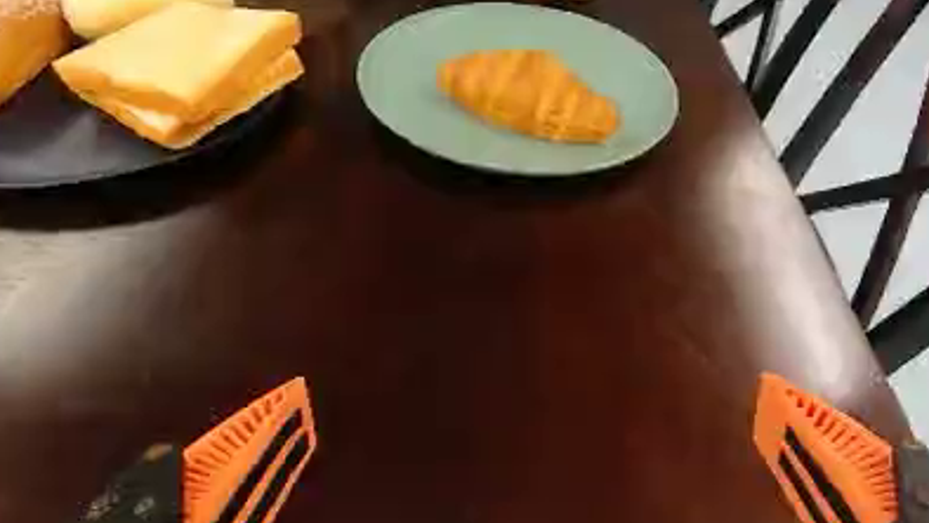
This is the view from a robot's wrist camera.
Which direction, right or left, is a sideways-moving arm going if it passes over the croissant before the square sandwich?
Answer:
Left.
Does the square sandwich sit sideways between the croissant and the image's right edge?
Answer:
No.
